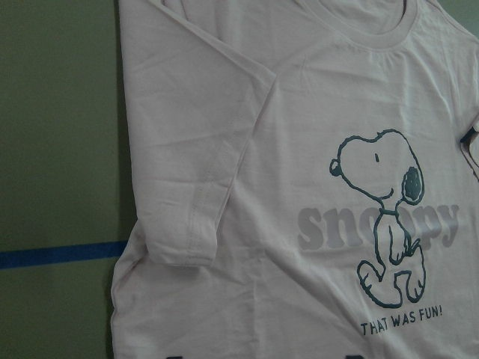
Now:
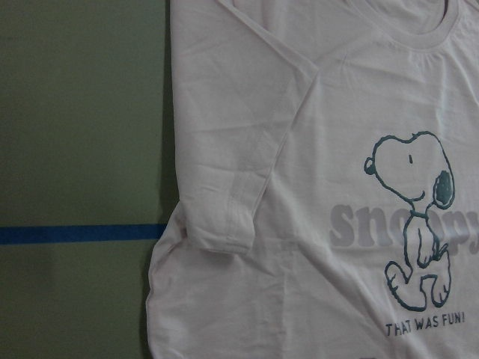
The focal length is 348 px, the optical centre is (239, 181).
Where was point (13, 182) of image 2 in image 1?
out of view
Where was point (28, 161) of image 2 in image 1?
out of view
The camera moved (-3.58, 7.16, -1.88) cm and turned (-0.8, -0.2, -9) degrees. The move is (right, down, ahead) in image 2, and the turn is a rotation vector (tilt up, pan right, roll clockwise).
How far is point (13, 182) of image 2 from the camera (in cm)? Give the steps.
Match in image 1: out of view, so can't triangulate
Depth by eye ~ 20.5 cm
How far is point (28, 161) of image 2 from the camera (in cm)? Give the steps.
Match in image 1: out of view, so can't triangulate
Depth by eye ~ 21.0 cm
